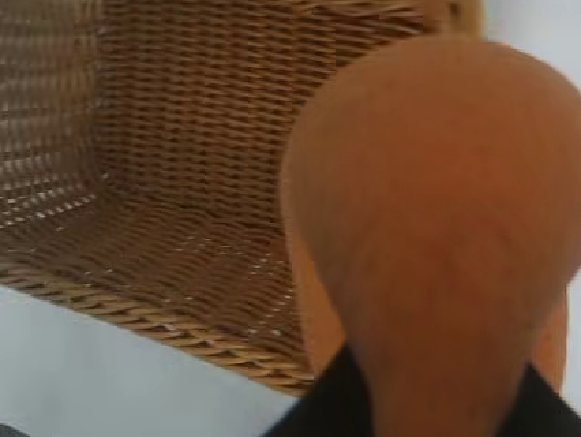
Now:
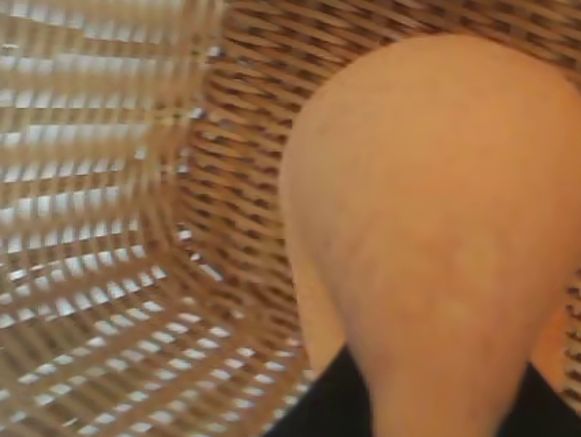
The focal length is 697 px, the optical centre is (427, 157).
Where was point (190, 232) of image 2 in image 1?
[108, 173]
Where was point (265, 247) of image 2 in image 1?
[147, 170]
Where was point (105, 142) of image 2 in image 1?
[46, 128]
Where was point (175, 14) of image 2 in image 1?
[69, 49]
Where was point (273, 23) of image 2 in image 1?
[125, 44]
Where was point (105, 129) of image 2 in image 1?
[44, 120]
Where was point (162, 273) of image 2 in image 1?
[94, 196]
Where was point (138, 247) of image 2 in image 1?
[79, 186]
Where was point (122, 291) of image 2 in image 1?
[72, 208]
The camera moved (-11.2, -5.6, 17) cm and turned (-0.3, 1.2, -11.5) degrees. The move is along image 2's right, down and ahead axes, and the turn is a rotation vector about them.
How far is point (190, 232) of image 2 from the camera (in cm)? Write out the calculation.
Match in image 1: (108, 173)
Lens distortion: small
With the camera's turn undone = (108, 173) rotated by (0.3, -1.2, 11.5) degrees = (94, 103)
Parallax in y = 103 - 232 = -129 px
Pixels from centre = 103 - 157 = -54 px
Depth = (focal length × move down - pixels from centre × move ahead) / parallax = (697 × (-5.6) - (-54) × 17) / (-129) = (-3903.2 - (-918)) / (-129) = -2985.2 / (-129) = 23.1 cm
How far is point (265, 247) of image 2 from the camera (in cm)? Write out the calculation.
Match in image 1: (147, 170)
Lens distortion: small
With the camera's turn undone = (147, 170) rotated by (0.3, -1.2, 11.5) degrees = (133, 108)
Parallax in y = 108 - 247 = -139 px
Pixels from centre = 108 - 157 = -49 px
Depth = (focal length × move down - pixels from centre × move ahead) / parallax = (697 × (-5.6) - (-49) × 17) / (-139) = (-3903.2 - (-833)) / (-139) = -3070.2 / (-139) = 22.1 cm
